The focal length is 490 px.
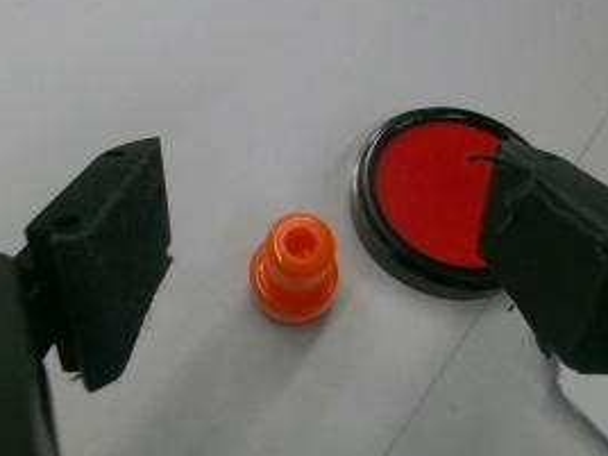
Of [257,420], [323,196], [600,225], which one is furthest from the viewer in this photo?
[323,196]

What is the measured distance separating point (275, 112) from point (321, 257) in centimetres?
8.1

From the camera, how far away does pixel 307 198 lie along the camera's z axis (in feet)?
0.556

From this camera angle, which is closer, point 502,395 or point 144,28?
point 502,395

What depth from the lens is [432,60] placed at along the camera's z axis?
0.203 metres

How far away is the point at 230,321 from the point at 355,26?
0.444ft

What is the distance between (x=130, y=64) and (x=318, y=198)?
92 millimetres

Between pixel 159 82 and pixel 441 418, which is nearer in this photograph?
pixel 441 418

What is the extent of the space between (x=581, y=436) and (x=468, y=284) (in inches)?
2.07

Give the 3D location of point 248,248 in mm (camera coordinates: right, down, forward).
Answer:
(-18, 7, 160)

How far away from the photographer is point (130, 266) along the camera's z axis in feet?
0.294

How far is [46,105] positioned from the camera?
0.583ft

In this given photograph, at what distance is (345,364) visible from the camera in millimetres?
146

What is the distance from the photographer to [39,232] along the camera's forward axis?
75 mm

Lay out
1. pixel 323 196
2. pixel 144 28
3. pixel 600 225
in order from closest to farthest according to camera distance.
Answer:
pixel 600 225, pixel 323 196, pixel 144 28

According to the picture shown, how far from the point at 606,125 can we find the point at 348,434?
15.5 centimetres

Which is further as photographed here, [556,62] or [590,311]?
[556,62]

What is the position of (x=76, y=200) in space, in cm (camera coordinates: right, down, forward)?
(-3.9, -0.5, 8.3)

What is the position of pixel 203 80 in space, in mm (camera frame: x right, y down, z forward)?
(-39, -57, 188)

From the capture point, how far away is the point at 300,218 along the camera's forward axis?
12.4 cm

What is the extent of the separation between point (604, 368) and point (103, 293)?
85 mm

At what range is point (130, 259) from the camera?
9.0 centimetres

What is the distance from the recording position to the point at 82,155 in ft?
0.557
